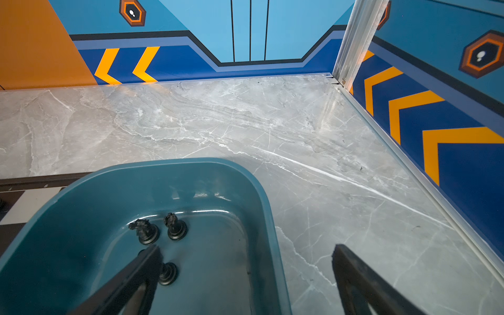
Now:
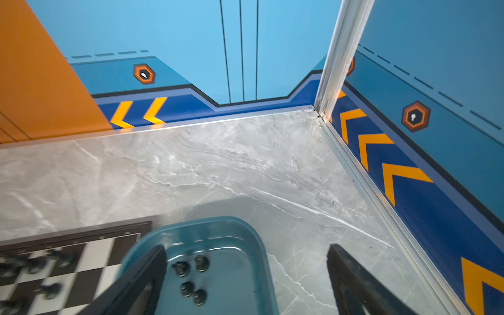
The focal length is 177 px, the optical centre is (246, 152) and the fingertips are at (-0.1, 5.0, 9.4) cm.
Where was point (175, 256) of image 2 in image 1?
[140, 217]
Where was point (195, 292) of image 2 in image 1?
[163, 267]
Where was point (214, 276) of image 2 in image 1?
[193, 247]
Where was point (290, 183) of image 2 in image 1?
[304, 145]
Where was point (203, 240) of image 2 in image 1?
[183, 198]
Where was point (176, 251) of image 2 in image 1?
[143, 210]
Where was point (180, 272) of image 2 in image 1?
[143, 236]
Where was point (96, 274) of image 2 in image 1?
[17, 230]
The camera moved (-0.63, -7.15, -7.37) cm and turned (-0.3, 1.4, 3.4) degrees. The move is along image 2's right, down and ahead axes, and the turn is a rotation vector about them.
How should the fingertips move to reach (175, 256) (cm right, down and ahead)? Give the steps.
Match in image 1: (140, 217)
Lens distortion: small
Without the rotation = (140, 217) rotated by (0.3, -1.4, -3.4) degrees = (138, 223)
Disparity in x = 138 - 175 = -37 px
Pixels from centre = 138 - 246 = -108 px
Depth = (focal length · move right - pixels from centre · move ahead) / disparity = (177 · (-0.63) - (-108) · (-7.37)) / (-37) = (-111.51 - 795.96) / (-37) = -907.47 / (-37) = 24.5 cm
Right of the camera ≈ -9.8 cm
Down from the camera ≈ 13.5 cm
From the fingertips = (right, down, depth) - fingertips = (-9.8, 13.5, 24.5) - (-0.1, 5.0, 9.4) = (-9.7, 8.5, 15.1) cm
Would the fingertips close on that exact spot? no
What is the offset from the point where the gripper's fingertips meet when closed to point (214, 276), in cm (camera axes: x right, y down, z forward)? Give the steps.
Match in image 1: (193, 247)
Lens distortion: small, but non-square pixels can throw off triangulation
Estimated depth ≈ 23.9 cm
Right of the camera ≈ -4.2 cm
Down from the camera ≈ 15.7 cm
From the fingertips = (right, down, depth) - fingertips = (-4.2, 15.7, 23.9) - (-0.1, 5.0, 9.4) = (-4.1, 10.7, 14.5) cm
Would the fingertips close on that exact spot? no
